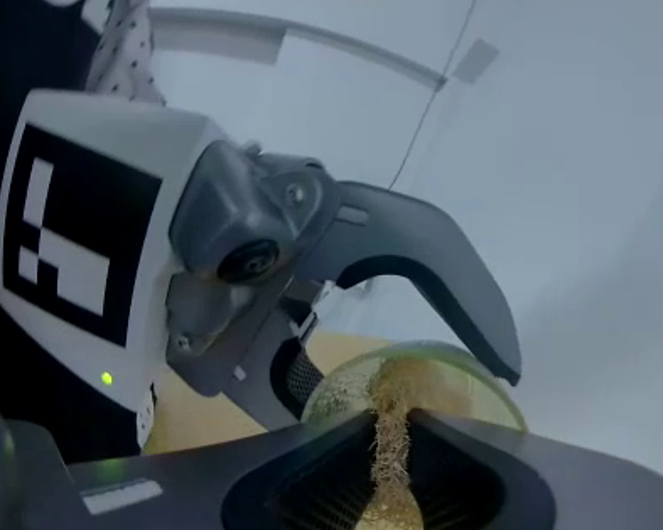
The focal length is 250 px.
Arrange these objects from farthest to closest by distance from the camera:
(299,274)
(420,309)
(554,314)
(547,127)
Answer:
(420,309) → (547,127) → (554,314) → (299,274)

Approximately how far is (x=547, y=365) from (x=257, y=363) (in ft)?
1.632

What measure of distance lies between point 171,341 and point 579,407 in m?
0.525

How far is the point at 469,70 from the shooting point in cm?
77.9

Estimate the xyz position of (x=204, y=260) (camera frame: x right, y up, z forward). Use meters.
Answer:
(-0.043, 0.002, 0.086)

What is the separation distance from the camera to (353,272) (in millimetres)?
111

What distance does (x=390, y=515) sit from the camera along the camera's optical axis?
0.069m

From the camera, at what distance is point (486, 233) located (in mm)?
593

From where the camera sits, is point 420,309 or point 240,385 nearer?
point 240,385

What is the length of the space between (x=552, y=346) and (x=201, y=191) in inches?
21.11

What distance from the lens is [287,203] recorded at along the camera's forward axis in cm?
9.8

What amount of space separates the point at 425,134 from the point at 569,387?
3.521 feet

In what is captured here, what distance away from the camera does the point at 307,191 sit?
0.099 meters

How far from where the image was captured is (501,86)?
60.7 centimetres

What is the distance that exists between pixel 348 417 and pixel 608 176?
0.554 metres

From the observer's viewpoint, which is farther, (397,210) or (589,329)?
(589,329)

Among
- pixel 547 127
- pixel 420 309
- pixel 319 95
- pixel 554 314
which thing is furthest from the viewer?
pixel 319 95

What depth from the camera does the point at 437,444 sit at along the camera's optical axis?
0.194 feet

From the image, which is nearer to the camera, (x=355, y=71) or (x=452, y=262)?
(x=452, y=262)

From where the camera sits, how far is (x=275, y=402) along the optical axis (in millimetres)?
123

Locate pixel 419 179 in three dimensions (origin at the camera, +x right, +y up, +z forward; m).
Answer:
(0.391, 0.402, 1.101)

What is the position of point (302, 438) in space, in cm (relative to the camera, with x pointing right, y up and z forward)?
(-1.0, -4.7, 6.3)

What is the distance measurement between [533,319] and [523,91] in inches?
24.92
